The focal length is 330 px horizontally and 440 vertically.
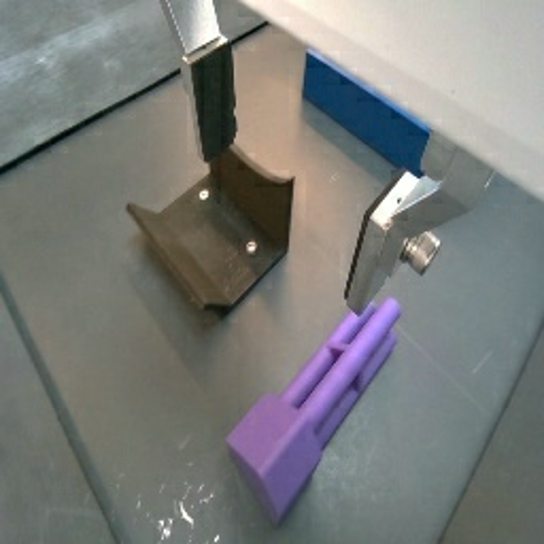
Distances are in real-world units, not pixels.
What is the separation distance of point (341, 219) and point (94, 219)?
0.879 feet

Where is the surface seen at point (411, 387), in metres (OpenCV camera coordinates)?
(0.123, 0.073, 0.278)

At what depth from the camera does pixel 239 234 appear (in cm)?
34.1

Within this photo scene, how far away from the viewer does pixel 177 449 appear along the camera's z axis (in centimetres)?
25.3

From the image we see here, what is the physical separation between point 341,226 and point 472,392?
6.61 inches

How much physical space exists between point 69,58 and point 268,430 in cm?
42.6

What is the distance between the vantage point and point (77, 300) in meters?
0.31

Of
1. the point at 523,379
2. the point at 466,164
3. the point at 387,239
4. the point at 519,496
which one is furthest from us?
the point at 523,379

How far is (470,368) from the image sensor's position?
28.7 centimetres

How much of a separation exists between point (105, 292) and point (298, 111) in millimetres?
300

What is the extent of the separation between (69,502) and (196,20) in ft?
0.76

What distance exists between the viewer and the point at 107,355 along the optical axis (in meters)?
0.29

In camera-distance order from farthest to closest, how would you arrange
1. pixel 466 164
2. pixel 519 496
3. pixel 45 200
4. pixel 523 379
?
1. pixel 45 200
2. pixel 523 379
3. pixel 519 496
4. pixel 466 164

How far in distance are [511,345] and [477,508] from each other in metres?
0.13

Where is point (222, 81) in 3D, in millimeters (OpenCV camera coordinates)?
(-21, -69, 160)

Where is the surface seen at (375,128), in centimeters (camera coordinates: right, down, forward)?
(13.3, -13.1, 40.3)

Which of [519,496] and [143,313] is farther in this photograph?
[143,313]

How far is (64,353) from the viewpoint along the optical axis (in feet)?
0.94

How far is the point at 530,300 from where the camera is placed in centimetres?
32.0

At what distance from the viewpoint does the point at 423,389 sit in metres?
0.28

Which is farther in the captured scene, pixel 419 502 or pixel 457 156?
pixel 419 502

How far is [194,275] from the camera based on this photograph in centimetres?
29.5
